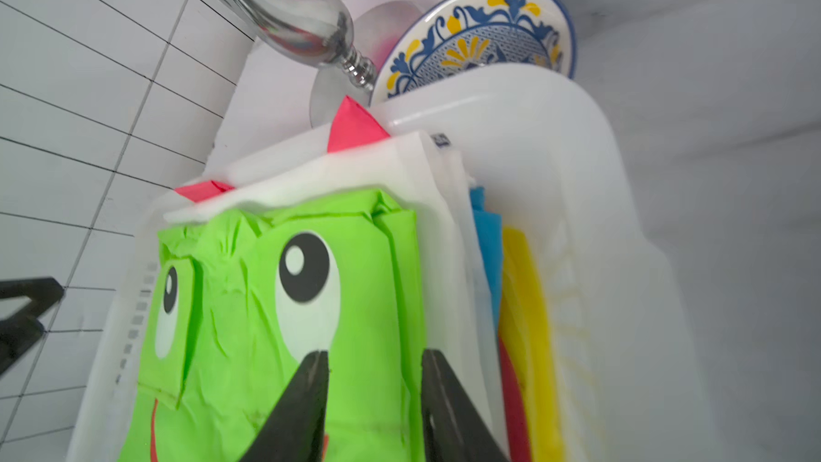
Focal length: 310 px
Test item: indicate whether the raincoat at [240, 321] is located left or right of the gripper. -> left
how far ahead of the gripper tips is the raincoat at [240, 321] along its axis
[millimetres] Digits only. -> 54
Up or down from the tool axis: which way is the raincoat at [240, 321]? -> down
